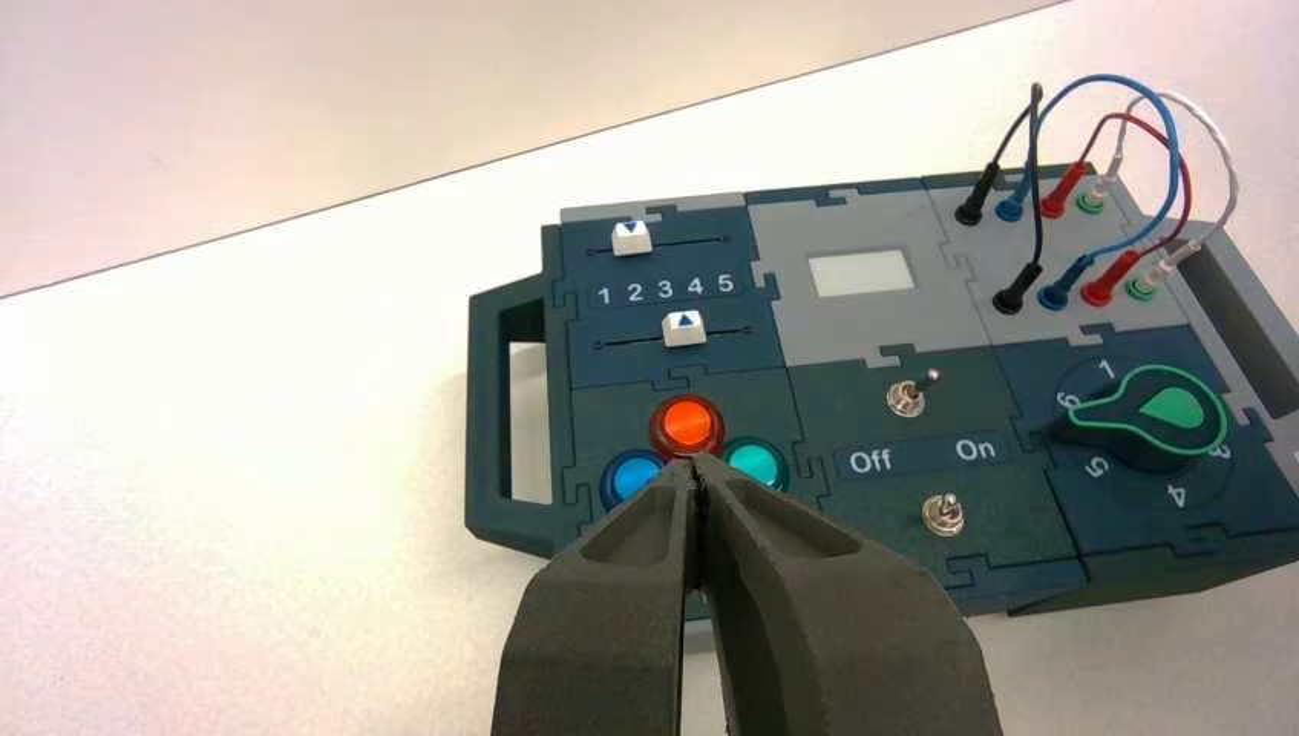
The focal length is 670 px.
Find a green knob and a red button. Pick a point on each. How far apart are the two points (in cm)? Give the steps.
Green knob: pixel (1148, 417), depth ≈ 26.9 cm
Red button: pixel (687, 427), depth ≈ 28.3 cm
Gap across the image ≈ 18.8 cm
Depth gap = 28.3 − 26.9 = 1.4 cm
Total distance = √(gap across the image² + depth gap²) = √(18.8² + 1.4²) = 18.9 cm
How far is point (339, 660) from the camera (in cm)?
32.7
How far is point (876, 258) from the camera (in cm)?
33.6
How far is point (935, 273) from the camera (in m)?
0.33
